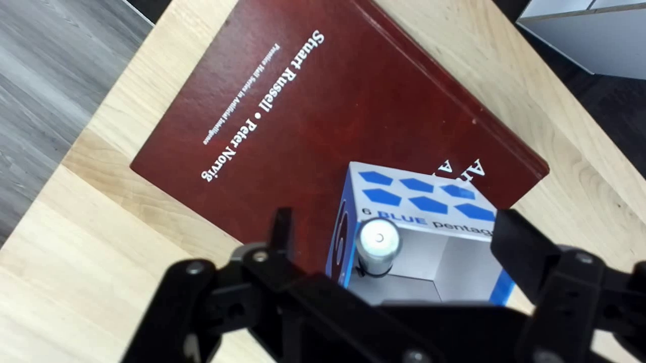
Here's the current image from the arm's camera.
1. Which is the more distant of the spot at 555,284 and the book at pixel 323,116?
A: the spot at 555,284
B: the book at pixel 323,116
B
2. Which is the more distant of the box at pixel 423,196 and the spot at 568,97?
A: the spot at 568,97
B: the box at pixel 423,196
A
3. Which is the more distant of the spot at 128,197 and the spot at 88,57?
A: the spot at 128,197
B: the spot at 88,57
B
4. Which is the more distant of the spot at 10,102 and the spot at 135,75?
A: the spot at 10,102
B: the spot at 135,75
A
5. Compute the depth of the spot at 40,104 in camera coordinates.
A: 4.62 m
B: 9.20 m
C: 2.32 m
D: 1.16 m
D
